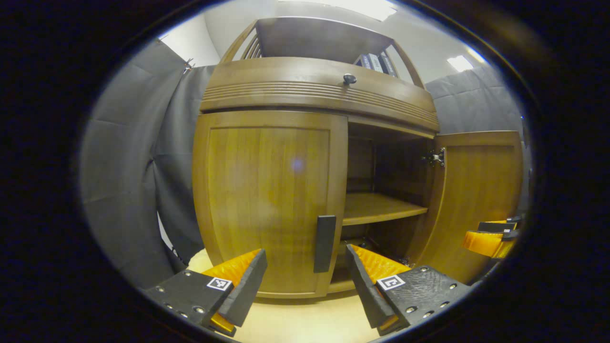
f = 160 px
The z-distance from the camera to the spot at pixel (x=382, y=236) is 0.534 meters.
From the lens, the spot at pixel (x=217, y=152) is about 0.235 meters away.
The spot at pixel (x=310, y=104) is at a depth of 0.249 meters.
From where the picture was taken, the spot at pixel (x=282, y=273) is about 0.270 meters away.
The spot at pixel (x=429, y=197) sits 0.334 meters from the camera.
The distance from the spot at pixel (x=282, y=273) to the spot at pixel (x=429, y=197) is 0.456 meters.
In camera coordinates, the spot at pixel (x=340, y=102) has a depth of 0.256 meters.
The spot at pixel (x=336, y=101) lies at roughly 0.255 meters from the camera.
